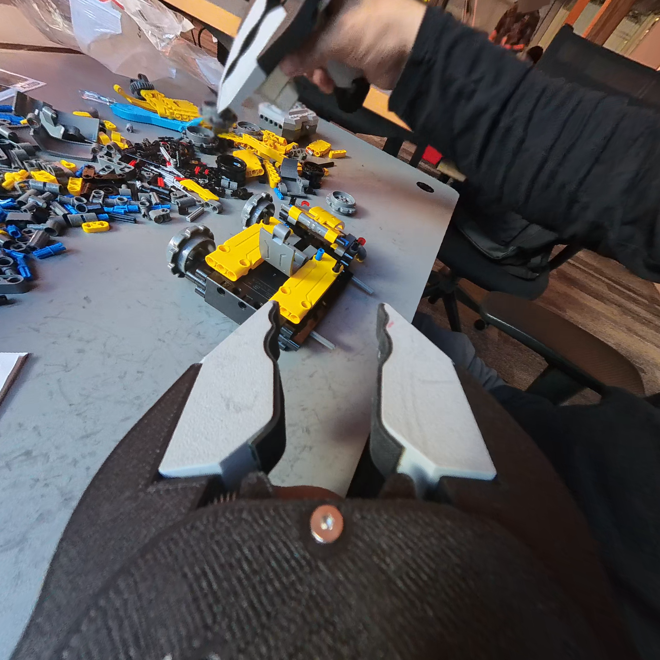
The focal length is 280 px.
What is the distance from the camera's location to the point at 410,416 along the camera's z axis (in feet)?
0.244

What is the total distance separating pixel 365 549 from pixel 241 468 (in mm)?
33

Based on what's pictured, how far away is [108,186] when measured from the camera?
0.778 feet

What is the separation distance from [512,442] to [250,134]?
445 mm

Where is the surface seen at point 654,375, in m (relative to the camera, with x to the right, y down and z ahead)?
(1.961, 0.273, 1.674)

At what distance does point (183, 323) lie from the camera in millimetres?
181

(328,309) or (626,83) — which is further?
(626,83)

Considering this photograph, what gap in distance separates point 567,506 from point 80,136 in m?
0.413

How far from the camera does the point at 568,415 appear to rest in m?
0.254

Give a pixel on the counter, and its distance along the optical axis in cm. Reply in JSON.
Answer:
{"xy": [107, 342], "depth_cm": 15.9}

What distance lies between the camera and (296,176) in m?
0.348

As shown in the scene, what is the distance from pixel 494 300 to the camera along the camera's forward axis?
0.405m

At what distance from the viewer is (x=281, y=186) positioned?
319 mm

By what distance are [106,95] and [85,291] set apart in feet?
1.111

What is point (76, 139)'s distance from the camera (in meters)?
0.261

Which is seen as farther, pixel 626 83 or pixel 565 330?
pixel 626 83

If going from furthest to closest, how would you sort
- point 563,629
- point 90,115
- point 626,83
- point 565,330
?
point 626,83, point 565,330, point 90,115, point 563,629

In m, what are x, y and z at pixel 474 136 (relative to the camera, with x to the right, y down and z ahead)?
(0.149, -0.198, 0.285)
